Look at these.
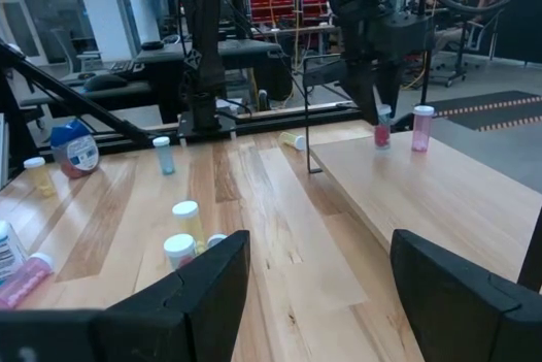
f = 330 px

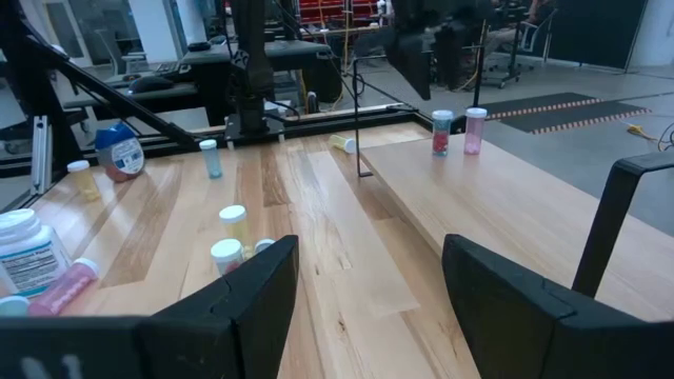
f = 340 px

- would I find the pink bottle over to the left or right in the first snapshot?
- right
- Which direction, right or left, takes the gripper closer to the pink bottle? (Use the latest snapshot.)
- right
